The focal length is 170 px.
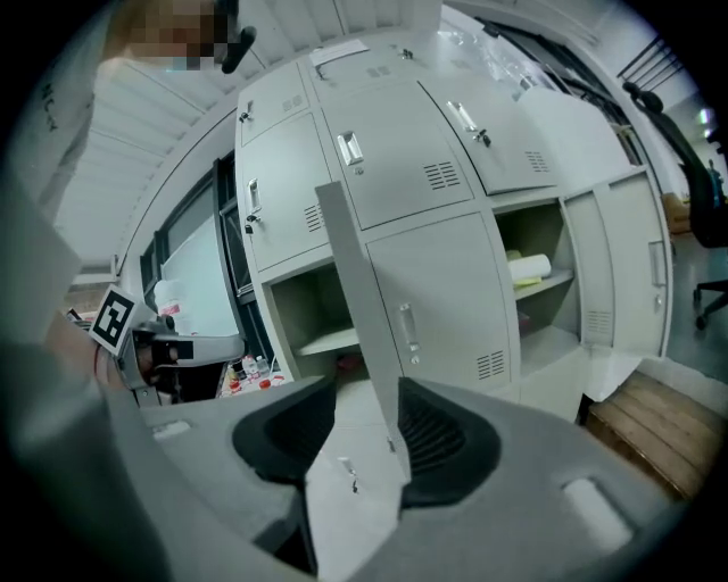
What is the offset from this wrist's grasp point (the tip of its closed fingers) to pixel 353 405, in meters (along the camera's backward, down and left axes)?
(-0.386, 0.312, 0.034)

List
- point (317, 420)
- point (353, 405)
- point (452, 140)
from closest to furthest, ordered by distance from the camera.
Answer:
point (317, 420) < point (452, 140) < point (353, 405)

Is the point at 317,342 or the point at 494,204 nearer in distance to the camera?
the point at 494,204

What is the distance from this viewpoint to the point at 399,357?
0.369 metres

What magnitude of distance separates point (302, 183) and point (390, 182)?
0.219 meters

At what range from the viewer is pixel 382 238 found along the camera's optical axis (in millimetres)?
356

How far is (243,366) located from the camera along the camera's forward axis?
1125mm

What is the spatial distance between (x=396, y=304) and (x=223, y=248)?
5.355ft

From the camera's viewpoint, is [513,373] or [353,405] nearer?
[513,373]

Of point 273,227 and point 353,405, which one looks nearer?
point 273,227

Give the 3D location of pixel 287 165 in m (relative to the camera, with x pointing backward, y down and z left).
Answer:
(-0.376, -0.340, 0.211)

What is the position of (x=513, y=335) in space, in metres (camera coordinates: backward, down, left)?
(-0.320, 0.102, -0.343)

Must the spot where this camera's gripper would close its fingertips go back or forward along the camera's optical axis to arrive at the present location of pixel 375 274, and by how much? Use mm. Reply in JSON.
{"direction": "forward", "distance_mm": 258}

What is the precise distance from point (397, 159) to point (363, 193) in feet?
0.381

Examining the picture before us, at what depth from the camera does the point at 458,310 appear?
1.115 ft

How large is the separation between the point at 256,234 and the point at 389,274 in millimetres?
368

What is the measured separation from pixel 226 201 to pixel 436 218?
197.1 cm

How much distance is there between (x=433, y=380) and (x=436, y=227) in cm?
34.1

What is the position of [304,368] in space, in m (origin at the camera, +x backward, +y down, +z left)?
(-0.486, 0.237, 0.190)

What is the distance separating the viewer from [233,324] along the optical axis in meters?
1.370

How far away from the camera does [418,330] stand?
358 millimetres

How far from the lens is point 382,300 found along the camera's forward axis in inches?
14.45

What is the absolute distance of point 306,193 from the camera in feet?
1.227

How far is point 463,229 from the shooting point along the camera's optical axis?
32.5 cm

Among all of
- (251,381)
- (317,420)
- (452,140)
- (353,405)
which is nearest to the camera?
(317,420)

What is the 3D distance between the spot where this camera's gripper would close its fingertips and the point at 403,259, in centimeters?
28.6

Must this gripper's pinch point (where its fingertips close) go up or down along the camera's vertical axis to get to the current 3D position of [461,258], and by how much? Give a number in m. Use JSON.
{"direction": "up", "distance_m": 0.123}
